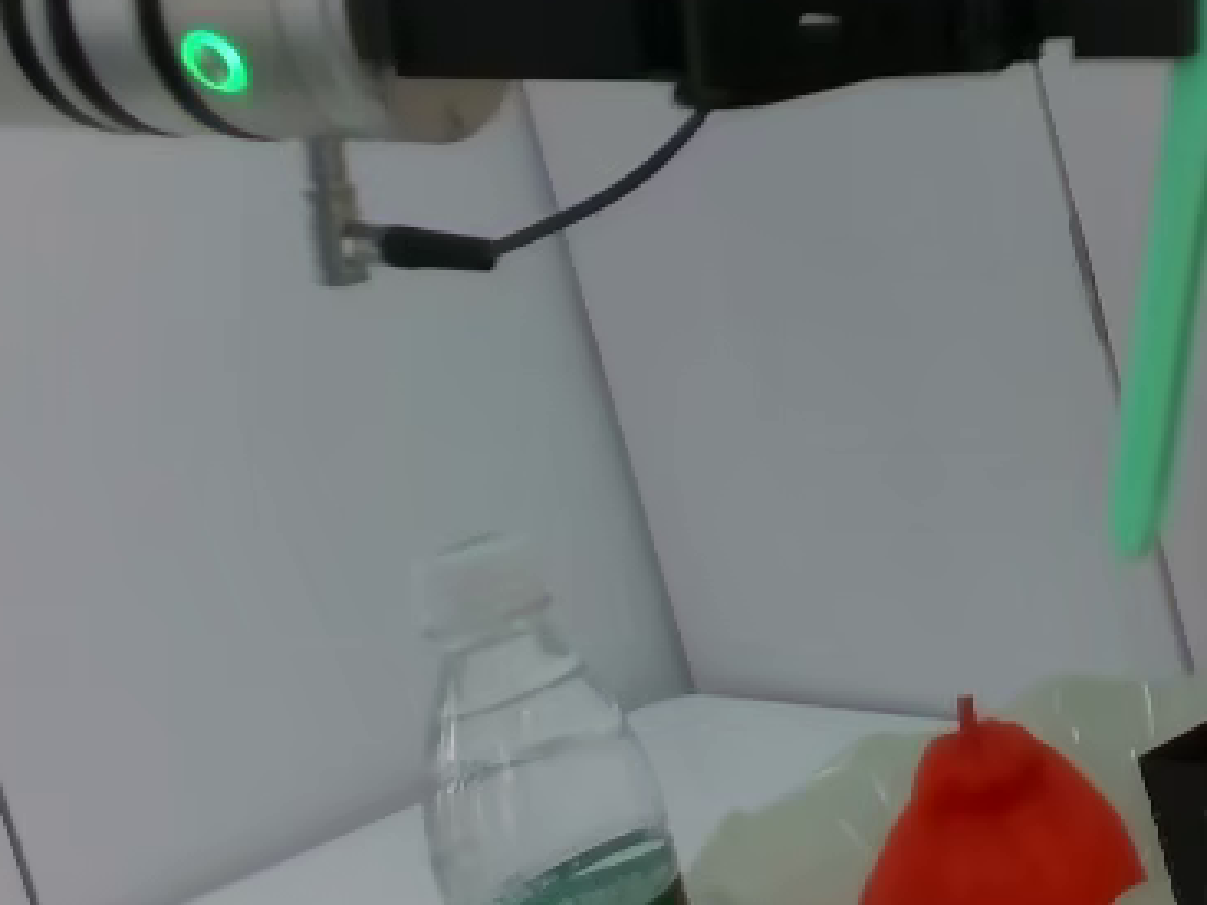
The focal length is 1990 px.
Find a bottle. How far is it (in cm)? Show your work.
Location: (547, 817)
Opposite edges: (445, 895), (667, 835)
Span in the image = √((667 - 445)² + (895 - 835)²) = 230 px
Real span ≈ 5.7 cm
Distance from the camera = focal length × real span / span in the image = 1990 × 5.7 / 230 = 49.3 cm
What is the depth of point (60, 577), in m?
0.91
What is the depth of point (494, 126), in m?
1.05
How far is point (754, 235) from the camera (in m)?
0.92
